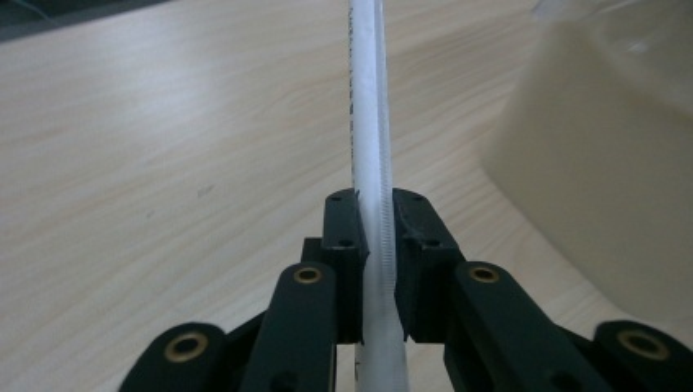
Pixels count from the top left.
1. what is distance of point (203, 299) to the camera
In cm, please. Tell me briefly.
The camera is 17.9 centimeters from point (203, 299).
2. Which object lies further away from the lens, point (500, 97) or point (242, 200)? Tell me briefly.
Looks like point (500, 97).
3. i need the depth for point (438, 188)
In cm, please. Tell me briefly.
The camera is 22.5 centimeters from point (438, 188).
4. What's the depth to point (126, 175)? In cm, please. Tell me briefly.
I'd estimate 21.4 centimeters.
